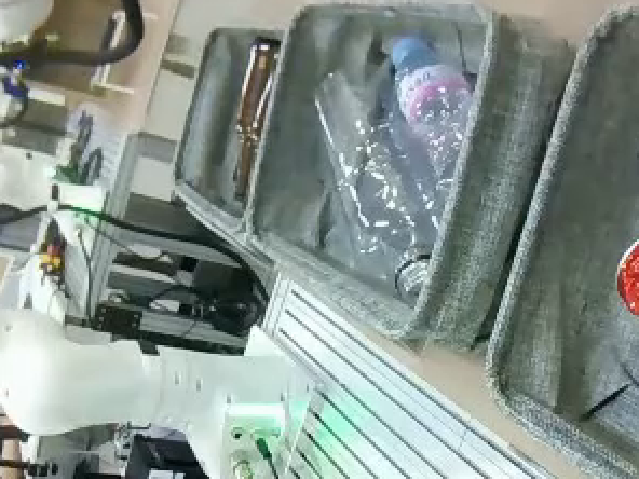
> Is point (372, 132) less than 84 centimeters from the camera?
yep
> How far does point (130, 149) lie from the point of view of this shot (centimeters)? Digits only.
228
> i need the depth for point (406, 262)
Give it in centimeters. Digits only.
56
